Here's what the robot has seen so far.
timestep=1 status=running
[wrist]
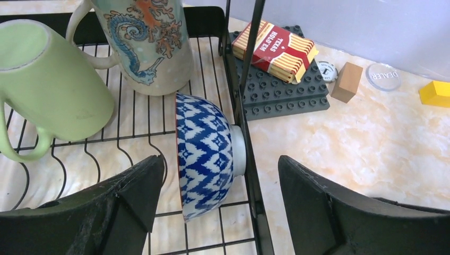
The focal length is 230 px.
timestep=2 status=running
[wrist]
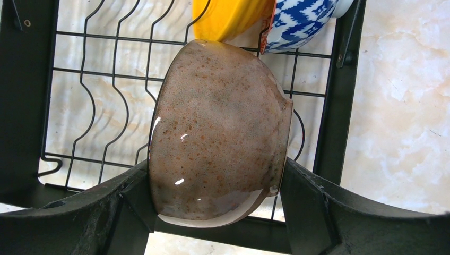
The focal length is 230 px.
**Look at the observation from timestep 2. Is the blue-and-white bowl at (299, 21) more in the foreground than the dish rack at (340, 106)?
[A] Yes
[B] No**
A

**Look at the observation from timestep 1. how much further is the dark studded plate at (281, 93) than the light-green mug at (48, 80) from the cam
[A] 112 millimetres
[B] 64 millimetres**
A

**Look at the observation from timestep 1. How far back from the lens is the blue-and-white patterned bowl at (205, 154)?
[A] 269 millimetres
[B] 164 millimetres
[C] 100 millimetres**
B

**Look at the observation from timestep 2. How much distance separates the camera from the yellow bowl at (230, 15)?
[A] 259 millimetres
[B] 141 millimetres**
B

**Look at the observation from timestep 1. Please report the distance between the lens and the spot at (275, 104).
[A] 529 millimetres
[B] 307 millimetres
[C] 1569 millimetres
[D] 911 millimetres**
B

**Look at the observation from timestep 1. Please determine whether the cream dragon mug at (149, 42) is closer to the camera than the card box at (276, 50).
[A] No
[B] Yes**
B

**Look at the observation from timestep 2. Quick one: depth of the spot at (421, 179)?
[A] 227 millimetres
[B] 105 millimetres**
A

